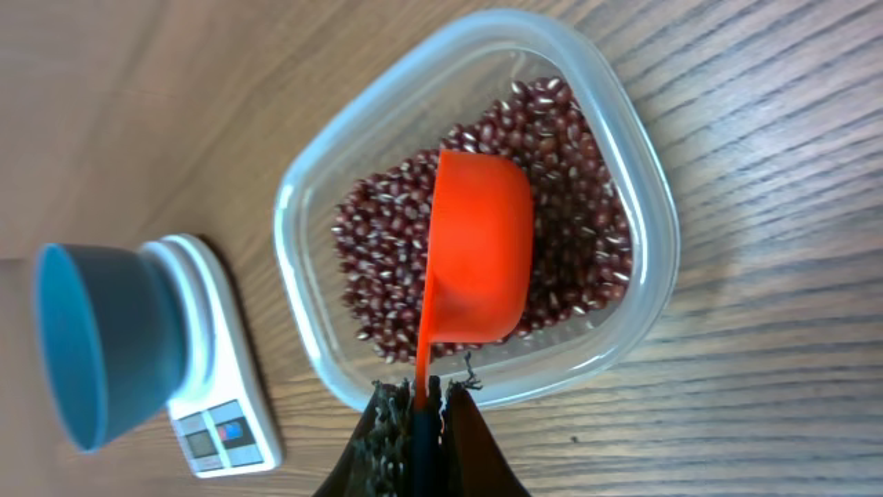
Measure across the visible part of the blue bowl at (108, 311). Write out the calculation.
Real size ~ 14.0 cm
Edge pixels: (98, 247), (128, 430)
Size in pixels = sqrt((128 - 98)**2 + (430 - 247)**2) = 185 px
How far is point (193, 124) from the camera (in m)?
0.40
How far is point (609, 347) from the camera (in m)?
0.12
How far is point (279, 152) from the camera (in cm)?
32.7
